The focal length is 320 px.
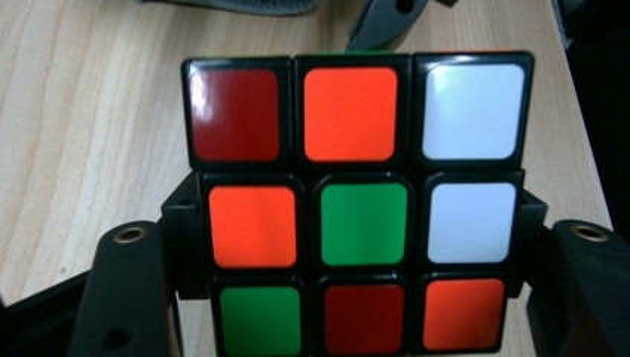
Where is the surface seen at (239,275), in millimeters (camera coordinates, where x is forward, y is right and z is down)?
(54, -13, 16)

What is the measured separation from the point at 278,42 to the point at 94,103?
0.277 feet

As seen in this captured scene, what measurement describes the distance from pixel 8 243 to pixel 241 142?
121 mm

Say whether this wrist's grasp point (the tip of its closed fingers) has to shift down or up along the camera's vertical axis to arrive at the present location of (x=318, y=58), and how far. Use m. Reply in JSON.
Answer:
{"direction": "up", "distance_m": 0.019}

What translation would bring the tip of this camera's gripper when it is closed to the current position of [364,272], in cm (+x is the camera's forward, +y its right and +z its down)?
(-5.8, -0.2, 1.4)

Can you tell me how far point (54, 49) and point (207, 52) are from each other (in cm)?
7.0

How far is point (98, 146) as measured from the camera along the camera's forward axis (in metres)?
0.129

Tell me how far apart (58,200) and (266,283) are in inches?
4.39

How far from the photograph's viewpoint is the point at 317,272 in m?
0.054

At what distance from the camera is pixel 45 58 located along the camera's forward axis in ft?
0.475

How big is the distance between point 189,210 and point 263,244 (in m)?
0.020

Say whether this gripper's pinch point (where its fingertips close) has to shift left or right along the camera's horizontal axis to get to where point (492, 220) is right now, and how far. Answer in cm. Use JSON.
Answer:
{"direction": "right", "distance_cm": 1.9}

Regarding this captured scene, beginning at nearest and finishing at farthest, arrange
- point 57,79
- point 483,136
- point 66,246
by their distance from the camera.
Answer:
point 483,136, point 66,246, point 57,79

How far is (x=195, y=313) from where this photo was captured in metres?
0.107

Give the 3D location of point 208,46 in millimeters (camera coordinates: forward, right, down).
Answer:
(149, -49, -61)

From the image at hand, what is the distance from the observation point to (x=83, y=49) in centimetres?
14.7

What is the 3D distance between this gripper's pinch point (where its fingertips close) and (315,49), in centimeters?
7.3

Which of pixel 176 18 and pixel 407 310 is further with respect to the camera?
pixel 176 18

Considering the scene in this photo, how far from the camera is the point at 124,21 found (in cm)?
15.4

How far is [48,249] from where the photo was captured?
11.4 cm

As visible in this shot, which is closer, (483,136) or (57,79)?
(483,136)

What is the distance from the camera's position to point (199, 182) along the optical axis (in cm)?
5.1

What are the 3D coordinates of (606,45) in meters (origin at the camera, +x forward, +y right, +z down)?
(0.232, 0.211, -0.096)

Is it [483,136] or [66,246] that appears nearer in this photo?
[483,136]

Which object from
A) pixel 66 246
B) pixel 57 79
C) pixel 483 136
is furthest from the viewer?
pixel 57 79

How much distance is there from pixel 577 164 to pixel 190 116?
0.149 metres

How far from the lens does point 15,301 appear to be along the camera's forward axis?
10.8 centimetres
